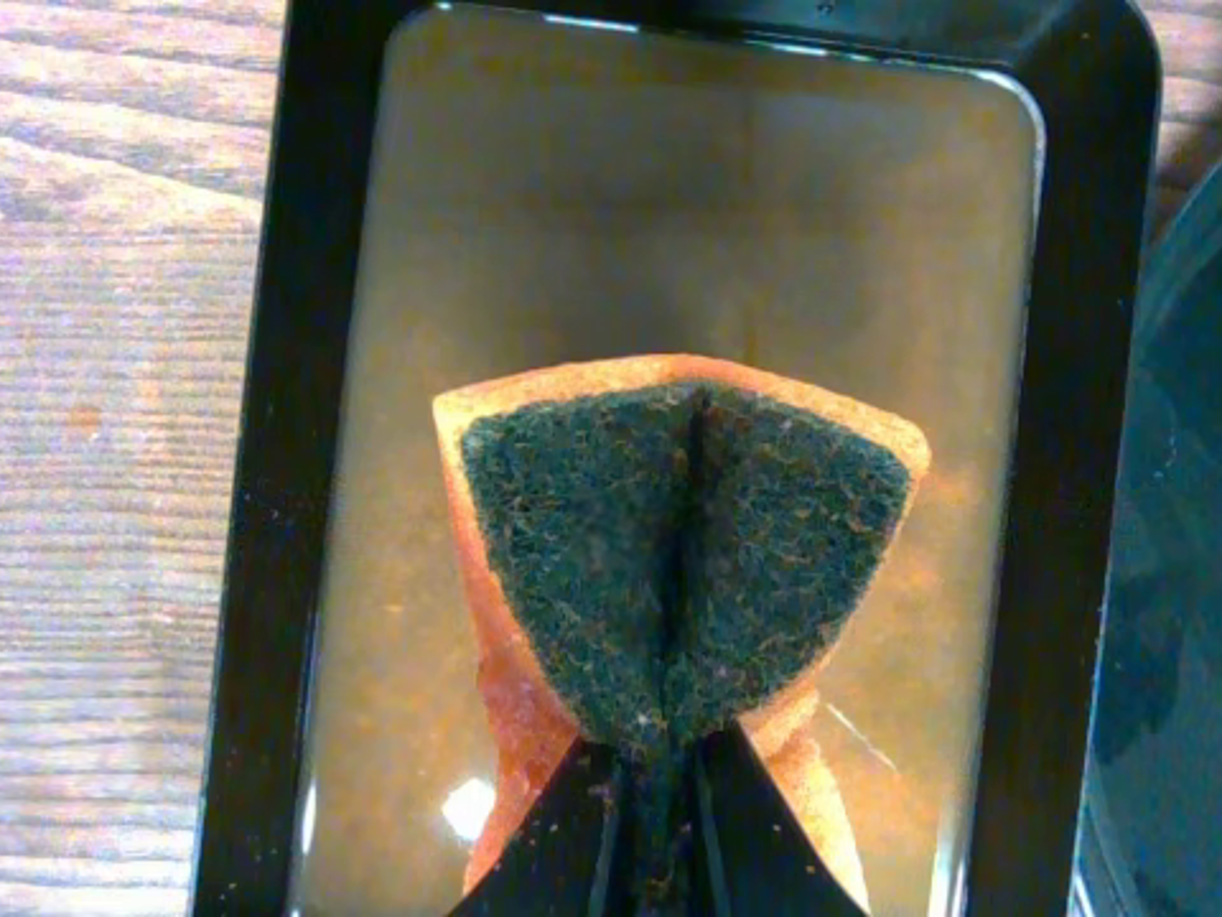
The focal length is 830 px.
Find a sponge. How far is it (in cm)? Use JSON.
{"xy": [683, 492], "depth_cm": 8.7}
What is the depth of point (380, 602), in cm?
20.9
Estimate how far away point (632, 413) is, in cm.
8.5
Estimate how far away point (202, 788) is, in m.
0.166
